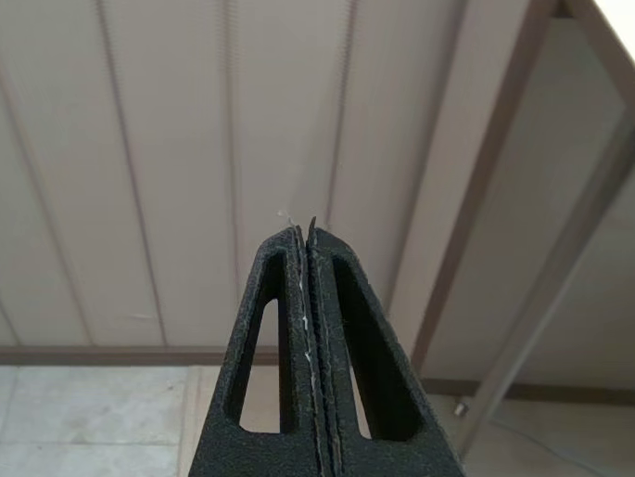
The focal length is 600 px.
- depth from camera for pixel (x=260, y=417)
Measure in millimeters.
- Looks like 988 millimeters.
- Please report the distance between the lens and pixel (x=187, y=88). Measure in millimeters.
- 628 millimeters.
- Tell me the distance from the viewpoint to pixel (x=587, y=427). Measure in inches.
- It's about 38.2 inches away.
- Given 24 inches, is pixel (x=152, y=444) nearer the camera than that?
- nope
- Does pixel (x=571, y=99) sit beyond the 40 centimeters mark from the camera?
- yep
